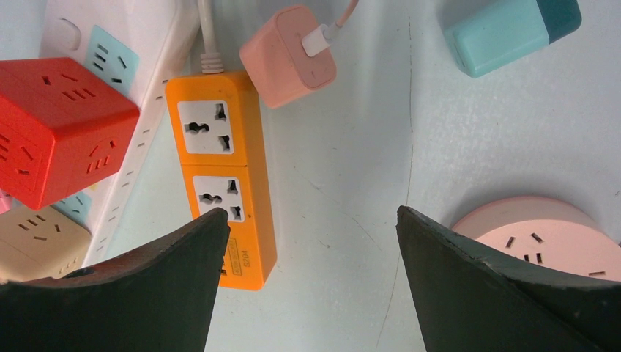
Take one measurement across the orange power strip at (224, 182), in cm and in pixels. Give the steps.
Physical span ≈ 5.6 cm
Edges: (187, 190), (266, 174)
Apparent span = √((266 − 187)² + (190 − 174)²) = 81 px
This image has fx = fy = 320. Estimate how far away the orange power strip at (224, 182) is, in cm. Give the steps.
Depth = focal length × physical span ÷ apparent span = 320 × 5.6 ÷ 81 = 22.1 cm
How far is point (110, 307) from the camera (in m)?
0.064
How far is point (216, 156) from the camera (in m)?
0.203
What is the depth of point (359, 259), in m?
0.247
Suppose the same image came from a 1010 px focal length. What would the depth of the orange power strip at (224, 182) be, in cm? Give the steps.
Depth = focal length × physical span ÷ apparent span = 1010 × 5.6 ÷ 81 = 69.8 cm
